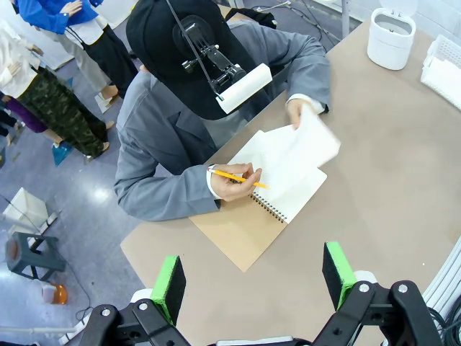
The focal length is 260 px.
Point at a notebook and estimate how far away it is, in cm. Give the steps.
Location: (245, 226)
Endpoints: (214, 243), (322, 121)
Span in the image = sqrt((322 - 214)^2 + (243 - 121)^2) = 163 px
Actual span: about 35.3 cm
Distance from the camera = focal length * actual span / span in the image = 260 * 35.3 / 163 = 56.3 cm
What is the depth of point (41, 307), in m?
1.59
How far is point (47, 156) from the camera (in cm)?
223.0
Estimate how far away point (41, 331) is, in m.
1.10
